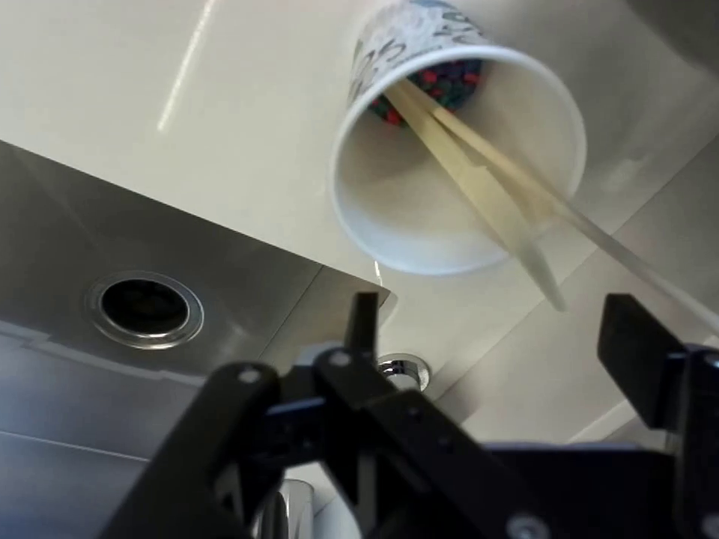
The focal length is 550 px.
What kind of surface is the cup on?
A shiny white countertop by a sink.
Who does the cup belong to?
I can't tell from the photo who owns it.
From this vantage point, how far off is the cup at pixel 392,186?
Roughly 23.4 cm
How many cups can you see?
Just one.
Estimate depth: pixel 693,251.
Roughly 29.8 cm
